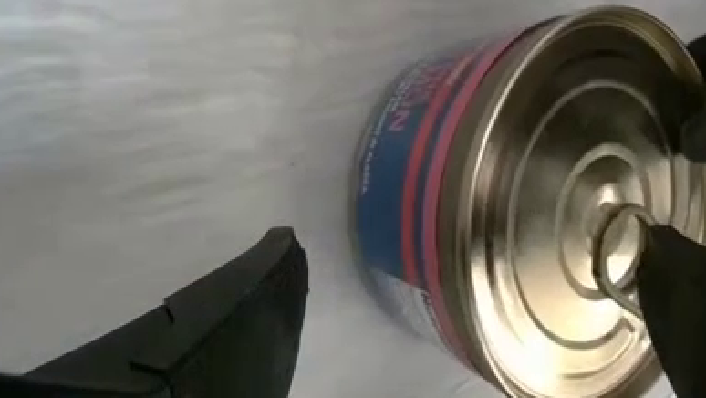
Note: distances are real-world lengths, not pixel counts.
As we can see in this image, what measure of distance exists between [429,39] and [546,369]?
0.264 feet

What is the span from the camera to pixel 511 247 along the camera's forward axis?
0.112m

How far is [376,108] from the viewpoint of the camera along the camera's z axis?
5.43 inches

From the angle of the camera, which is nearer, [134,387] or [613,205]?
[134,387]

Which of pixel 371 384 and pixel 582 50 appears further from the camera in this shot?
pixel 371 384

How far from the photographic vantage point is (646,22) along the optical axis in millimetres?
120

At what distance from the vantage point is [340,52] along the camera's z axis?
131 mm

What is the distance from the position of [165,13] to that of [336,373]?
0.286 feet

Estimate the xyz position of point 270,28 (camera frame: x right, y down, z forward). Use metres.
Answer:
(-0.017, -0.035, 0.122)

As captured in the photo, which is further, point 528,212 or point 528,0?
point 528,0

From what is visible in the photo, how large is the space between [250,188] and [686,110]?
0.102 metres

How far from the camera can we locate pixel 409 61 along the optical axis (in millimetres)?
141

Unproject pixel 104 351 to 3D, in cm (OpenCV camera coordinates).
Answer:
(-2.6, 1.6, 6.8)

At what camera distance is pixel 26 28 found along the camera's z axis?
0.333 ft

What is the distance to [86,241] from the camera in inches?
4.39

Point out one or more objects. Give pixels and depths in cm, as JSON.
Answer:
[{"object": "gold pull-tab can", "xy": [539, 214], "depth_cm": 11.5}]

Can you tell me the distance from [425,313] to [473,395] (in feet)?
0.186

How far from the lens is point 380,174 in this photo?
0.423ft
